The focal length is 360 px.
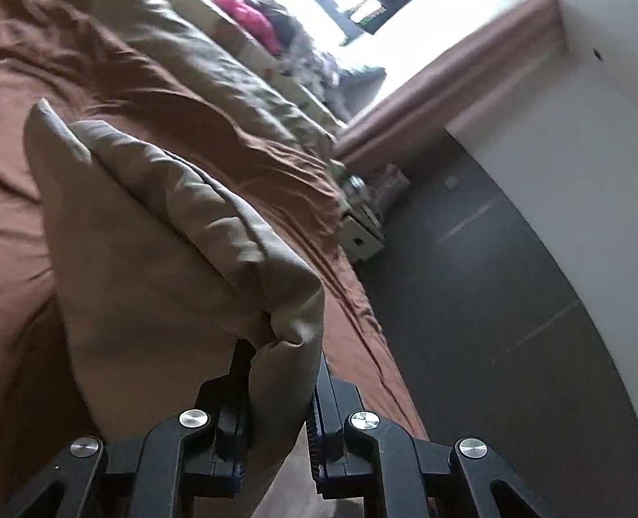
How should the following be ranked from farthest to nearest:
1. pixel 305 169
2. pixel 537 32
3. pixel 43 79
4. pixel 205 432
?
pixel 537 32
pixel 305 169
pixel 43 79
pixel 205 432

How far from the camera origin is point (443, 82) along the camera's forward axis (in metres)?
1.67

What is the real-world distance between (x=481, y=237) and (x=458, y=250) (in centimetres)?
14.5

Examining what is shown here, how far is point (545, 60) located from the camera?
5.813 ft

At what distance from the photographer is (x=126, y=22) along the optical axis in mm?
721

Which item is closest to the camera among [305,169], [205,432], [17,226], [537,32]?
[205,432]

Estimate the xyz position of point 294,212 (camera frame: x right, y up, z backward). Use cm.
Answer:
(-6.7, 12.7, -97.9)

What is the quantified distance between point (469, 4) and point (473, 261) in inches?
65.12

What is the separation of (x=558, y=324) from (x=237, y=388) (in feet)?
5.85

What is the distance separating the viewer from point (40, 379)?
0.23 metres

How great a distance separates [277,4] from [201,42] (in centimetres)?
83.4

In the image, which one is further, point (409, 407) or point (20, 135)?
point (409, 407)

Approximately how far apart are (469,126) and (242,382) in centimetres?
230.3

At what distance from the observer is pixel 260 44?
57.62 inches

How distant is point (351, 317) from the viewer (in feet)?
3.05

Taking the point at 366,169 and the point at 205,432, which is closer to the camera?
the point at 205,432

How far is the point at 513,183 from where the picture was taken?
5.705 ft

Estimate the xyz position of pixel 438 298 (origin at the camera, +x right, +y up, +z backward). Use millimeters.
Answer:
(630, -203, -1789)

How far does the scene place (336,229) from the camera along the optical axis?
3.626 feet

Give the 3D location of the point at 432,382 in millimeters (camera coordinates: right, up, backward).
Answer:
(577, -611, -1647)

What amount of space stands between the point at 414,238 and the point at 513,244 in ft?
1.88

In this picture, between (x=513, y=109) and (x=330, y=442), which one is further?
(x=513, y=109)

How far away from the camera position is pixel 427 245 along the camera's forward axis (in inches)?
75.55
